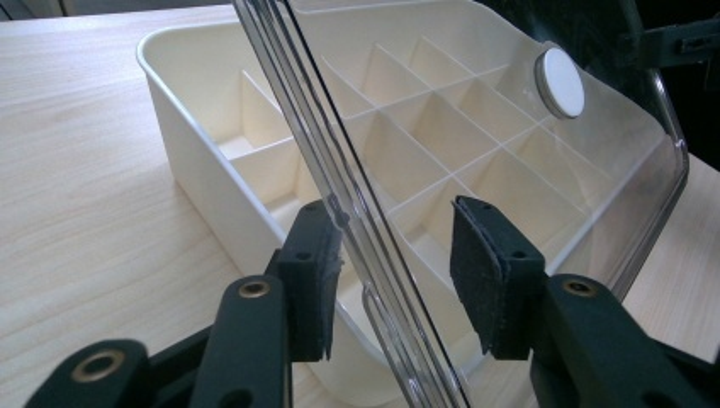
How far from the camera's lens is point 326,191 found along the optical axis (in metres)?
0.085

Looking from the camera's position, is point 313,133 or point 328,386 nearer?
point 313,133

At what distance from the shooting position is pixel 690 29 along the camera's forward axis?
23.6cm

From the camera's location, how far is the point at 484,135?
0.244 meters

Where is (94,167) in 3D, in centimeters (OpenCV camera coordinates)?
(-14.9, -2.1, 20.5)

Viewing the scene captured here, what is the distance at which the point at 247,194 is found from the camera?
11.3cm

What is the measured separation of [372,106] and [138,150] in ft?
0.474

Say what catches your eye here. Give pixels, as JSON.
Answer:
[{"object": "clear lid", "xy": [476, 128]}]

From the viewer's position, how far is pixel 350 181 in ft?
0.269

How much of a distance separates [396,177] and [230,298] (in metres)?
0.182

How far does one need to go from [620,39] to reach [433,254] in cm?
21.1

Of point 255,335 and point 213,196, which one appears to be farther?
point 213,196

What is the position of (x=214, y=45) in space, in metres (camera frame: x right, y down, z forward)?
(-0.078, -0.086, 0.198)

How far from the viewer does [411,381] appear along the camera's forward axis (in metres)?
0.088

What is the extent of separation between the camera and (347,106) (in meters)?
0.242

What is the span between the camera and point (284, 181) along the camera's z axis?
21.4cm

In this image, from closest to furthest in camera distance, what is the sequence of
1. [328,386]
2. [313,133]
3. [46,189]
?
[313,133] < [328,386] < [46,189]

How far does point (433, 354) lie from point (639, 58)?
0.277 meters
